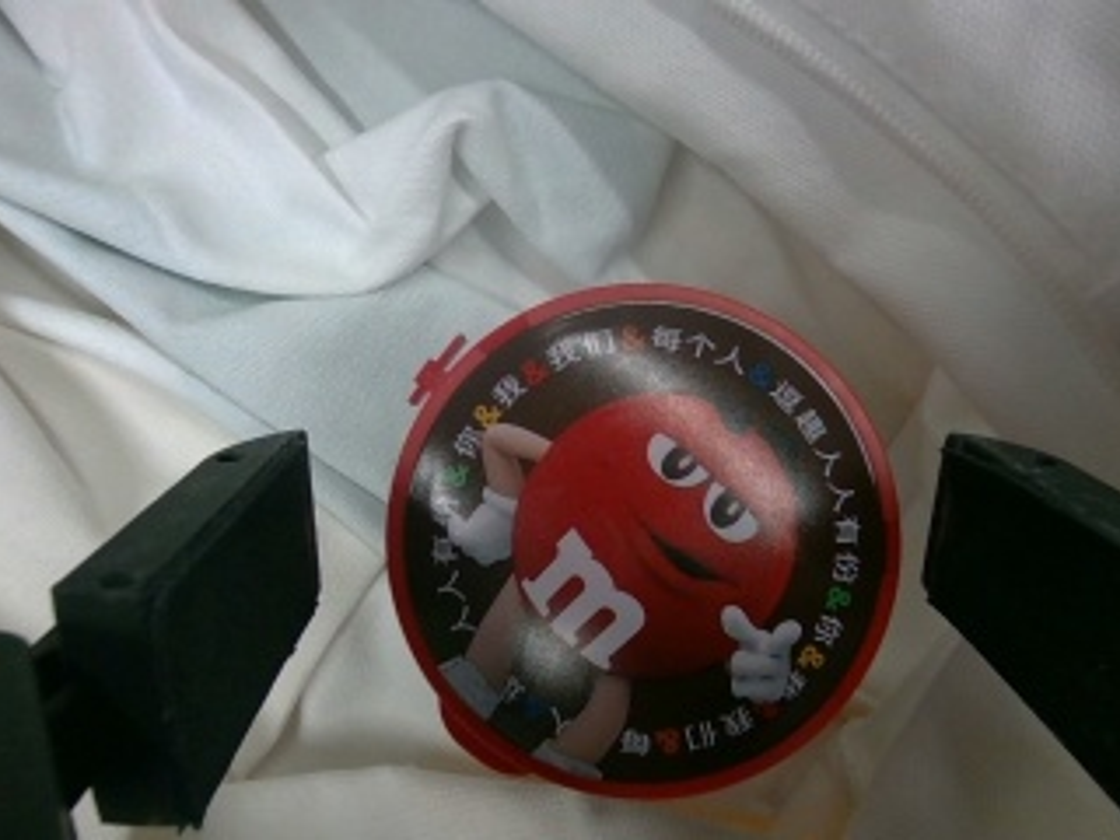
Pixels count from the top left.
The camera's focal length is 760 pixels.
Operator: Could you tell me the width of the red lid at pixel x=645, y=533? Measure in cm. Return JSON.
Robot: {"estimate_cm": 6.2}
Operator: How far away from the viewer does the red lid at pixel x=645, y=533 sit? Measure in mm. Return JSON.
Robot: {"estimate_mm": 90}
